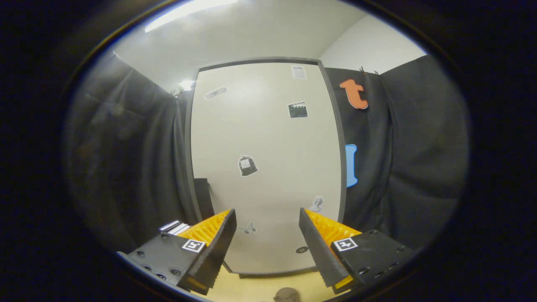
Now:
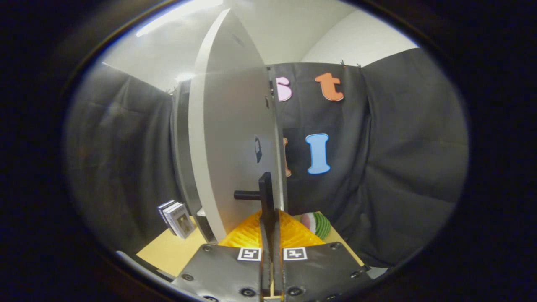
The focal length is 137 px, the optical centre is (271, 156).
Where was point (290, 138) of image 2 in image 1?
hidden
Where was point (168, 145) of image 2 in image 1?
[169, 152]
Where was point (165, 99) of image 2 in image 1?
[169, 101]
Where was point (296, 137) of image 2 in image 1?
hidden
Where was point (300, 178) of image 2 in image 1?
hidden
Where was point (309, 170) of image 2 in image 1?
hidden
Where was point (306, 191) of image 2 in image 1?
hidden
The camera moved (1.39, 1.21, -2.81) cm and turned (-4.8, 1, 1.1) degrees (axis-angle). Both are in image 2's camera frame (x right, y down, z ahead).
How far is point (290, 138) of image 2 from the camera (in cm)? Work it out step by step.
Same point in image 1: hidden, so can't triangulate
Depth by eye ≈ 90.4 cm
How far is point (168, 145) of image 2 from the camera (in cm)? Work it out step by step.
Same point in image 1: (169, 152)
Lens distortion: too large to triangulate
Depth by eye ≈ 91.7 cm
